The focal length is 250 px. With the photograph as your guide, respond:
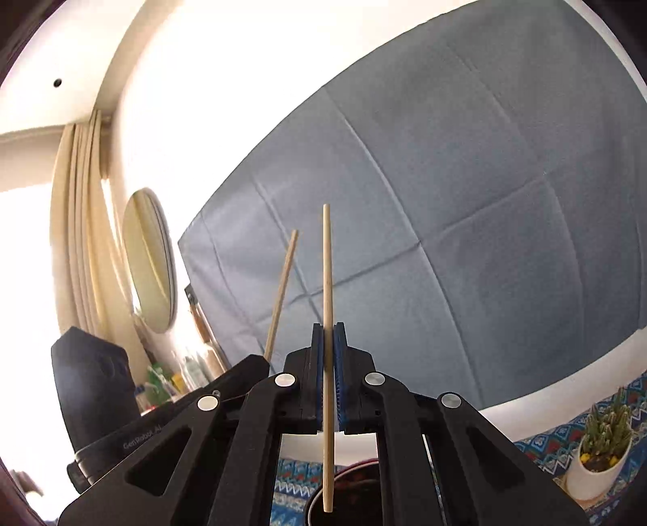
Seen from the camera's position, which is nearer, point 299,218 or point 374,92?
point 374,92

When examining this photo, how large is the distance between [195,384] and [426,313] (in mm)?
750

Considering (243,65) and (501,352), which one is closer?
(501,352)

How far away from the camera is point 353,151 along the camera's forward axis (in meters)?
0.344

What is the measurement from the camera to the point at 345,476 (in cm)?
17.0

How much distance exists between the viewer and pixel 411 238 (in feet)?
1.076

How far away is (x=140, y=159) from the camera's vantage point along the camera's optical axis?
0.735 meters

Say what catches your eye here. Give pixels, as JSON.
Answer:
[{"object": "dark cup", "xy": [356, 497]}, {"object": "oval mirror", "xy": [149, 259]}, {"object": "small potted cactus", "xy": [602, 445]}, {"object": "tablecloth", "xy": [554, 441]}]

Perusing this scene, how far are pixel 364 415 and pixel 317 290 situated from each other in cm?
35.6

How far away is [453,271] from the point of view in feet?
1.002

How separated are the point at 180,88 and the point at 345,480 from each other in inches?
38.67

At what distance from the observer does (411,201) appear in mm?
319

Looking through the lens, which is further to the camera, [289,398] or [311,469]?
[311,469]

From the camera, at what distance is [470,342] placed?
30.6 centimetres

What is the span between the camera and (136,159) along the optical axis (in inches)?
29.71

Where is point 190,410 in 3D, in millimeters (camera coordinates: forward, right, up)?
(61, -42, -44)

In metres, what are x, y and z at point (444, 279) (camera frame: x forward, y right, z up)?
(0.314, 0.165, -0.014)

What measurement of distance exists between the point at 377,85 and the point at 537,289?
1.232ft
